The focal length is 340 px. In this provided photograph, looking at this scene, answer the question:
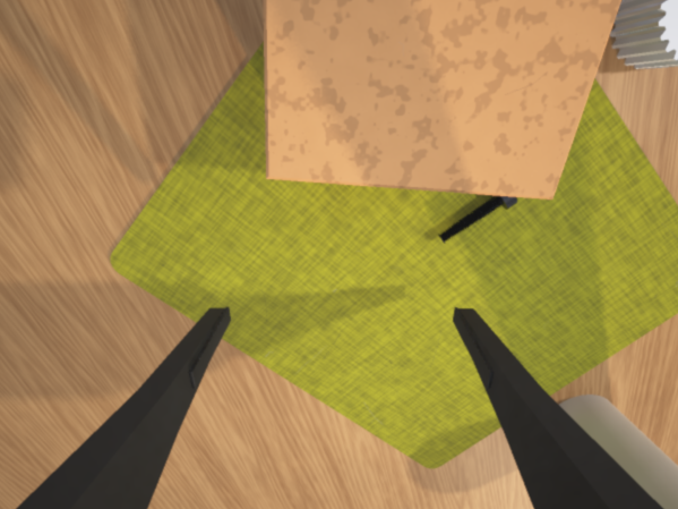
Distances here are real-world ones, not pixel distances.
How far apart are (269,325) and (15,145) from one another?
0.139 m

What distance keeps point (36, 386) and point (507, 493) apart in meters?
0.335

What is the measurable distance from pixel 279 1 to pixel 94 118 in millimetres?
121

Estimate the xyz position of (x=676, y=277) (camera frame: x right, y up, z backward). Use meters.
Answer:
(0.184, -0.012, -0.180)

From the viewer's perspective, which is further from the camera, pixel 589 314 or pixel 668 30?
pixel 589 314

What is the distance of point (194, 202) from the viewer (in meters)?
0.159

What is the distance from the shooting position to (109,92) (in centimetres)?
14.1

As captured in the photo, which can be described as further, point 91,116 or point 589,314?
point 589,314

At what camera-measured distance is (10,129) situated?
146mm

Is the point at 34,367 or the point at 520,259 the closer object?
the point at 520,259

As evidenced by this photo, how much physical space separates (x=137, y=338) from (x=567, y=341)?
0.249 metres

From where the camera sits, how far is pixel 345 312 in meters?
0.186

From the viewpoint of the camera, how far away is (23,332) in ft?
0.623

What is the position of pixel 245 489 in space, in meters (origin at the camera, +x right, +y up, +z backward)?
(-0.069, -0.174, -0.252)

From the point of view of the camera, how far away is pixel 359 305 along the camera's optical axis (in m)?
0.185

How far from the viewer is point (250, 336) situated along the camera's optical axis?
0.192m

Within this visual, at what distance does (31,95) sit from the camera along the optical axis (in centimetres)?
14.1

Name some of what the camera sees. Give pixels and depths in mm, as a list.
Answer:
- bolt (478, 214): 156 mm
- gear (662, 25): 113 mm
- cup (641, 459): 174 mm
- box (430, 82): 72 mm
